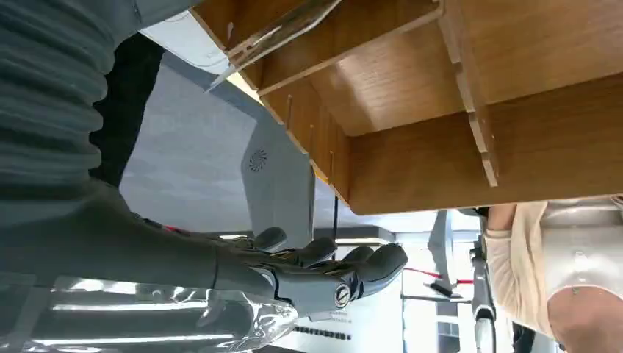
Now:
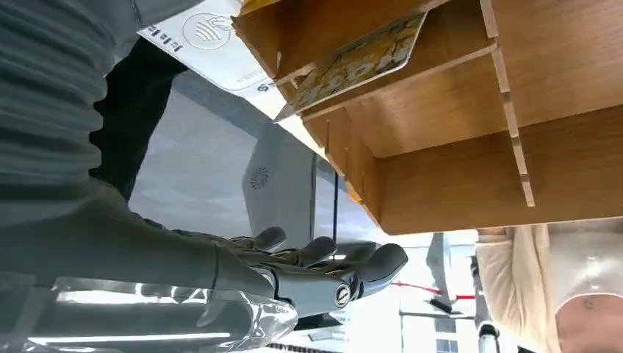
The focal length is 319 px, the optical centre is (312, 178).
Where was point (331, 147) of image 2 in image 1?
[293, 124]
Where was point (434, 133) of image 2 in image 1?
[404, 111]
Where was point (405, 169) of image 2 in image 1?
[376, 148]
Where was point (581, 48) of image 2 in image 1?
[549, 17]
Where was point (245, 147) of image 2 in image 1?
[245, 129]
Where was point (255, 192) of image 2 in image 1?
[253, 174]
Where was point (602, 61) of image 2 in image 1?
[571, 32]
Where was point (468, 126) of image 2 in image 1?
[438, 104]
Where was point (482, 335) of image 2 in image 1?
[479, 319]
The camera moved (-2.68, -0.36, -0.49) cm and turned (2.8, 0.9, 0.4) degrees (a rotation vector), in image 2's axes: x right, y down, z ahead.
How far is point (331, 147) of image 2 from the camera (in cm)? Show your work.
Same point in image 1: (293, 124)
Lens distortion: small
Without the rotation = (293, 124) rotated by (-2.8, -0.9, -0.4) degrees = (288, 140)
Parallax in x = 288 - 331 = -43 px
Pixels from centre = 288 - 312 = -24 px
Depth = (focal length · move right - pixels from centre · move ahead) / parallax = (319 · (-2.68) - (-24) · (-0.49)) / (-43) = (-854.92 - 11.76) / (-43) = -866.68 / (-43) = 20.2 cm
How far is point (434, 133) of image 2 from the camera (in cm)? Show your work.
Same point in image 1: (404, 111)
Lens distortion: small
Without the rotation = (404, 111) rotated by (-2.8, -0.9, -0.4) degrees = (397, 127)
Parallax in x = 397 - 434 = -37 px
Pixels from centre = 397 - 312 = 85 px
Depth = (focal length · move right - pixels from centre · move ahead) / parallax = (319 · (-2.68) - 85 · (-0.49)) / (-37) = (-854.92 - (-41.65)) / (-37) = -813.27 / (-37) = 22.0 cm
